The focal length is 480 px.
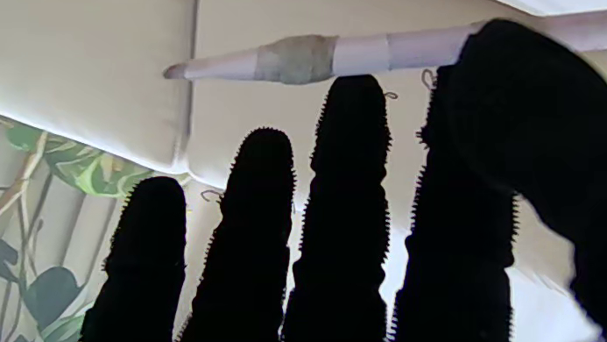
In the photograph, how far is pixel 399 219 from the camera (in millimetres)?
402

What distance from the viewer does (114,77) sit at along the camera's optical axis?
14.12 inches

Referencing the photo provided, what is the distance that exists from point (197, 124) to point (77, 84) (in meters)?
0.09

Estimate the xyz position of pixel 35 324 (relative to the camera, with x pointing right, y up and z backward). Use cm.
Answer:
(-22.1, -12.6, -41.9)

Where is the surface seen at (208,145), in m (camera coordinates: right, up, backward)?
(-0.074, 0.021, -0.377)

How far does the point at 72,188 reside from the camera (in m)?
0.38

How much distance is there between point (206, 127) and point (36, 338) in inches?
9.13

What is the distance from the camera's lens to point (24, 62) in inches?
13.77

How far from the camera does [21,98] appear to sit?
0.35 metres

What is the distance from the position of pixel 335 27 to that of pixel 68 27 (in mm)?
198

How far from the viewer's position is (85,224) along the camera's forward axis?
0.39m

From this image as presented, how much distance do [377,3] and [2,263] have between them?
363 millimetres

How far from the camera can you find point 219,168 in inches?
14.91

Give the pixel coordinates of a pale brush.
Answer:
(389, 53)

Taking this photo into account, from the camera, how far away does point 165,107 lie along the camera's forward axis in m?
0.37
